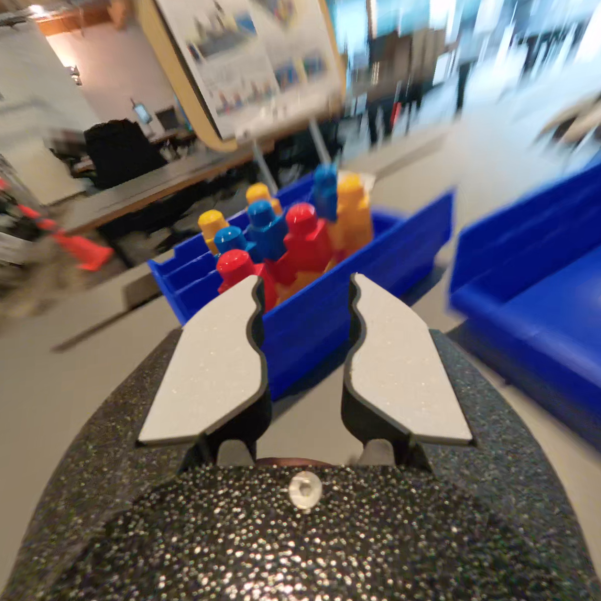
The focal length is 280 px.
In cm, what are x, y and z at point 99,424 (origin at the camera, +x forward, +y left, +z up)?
(6.5, 4.6, -2.9)

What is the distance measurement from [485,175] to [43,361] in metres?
0.78

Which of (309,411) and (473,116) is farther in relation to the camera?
(473,116)

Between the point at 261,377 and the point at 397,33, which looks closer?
the point at 261,377

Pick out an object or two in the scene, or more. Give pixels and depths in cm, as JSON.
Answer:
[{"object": "blue bin", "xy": [339, 315], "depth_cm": 25.3}, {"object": "poster", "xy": [260, 44], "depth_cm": 49.3}]

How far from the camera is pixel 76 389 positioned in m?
0.36

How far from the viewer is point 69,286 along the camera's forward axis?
2789mm

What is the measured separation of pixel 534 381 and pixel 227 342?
0.798ft

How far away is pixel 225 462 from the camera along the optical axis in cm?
5.7

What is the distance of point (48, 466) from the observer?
28.9 cm

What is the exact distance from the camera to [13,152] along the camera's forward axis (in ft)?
16.46

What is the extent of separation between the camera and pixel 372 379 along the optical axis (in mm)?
76

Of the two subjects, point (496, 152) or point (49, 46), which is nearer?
point (496, 152)

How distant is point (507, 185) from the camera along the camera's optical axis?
427 millimetres

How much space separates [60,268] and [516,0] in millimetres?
6305

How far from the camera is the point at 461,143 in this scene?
1.997 feet

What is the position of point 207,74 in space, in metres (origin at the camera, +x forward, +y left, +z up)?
(0.472, 0.155, 0.376)

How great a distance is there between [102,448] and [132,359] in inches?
14.52
